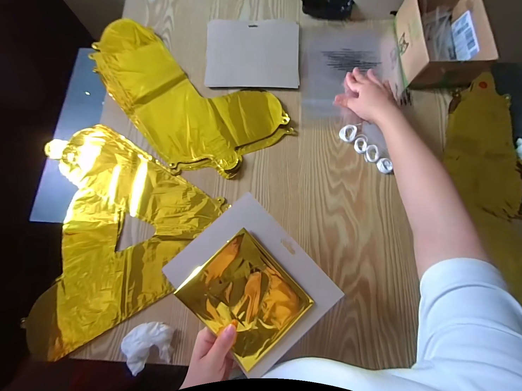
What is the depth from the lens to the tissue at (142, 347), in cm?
36.0
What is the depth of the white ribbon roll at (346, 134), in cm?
45.1
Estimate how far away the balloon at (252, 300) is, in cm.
31.6
